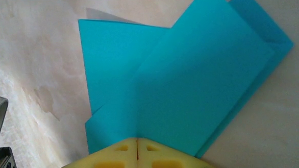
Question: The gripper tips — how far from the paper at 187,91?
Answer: 4.2 centimetres.

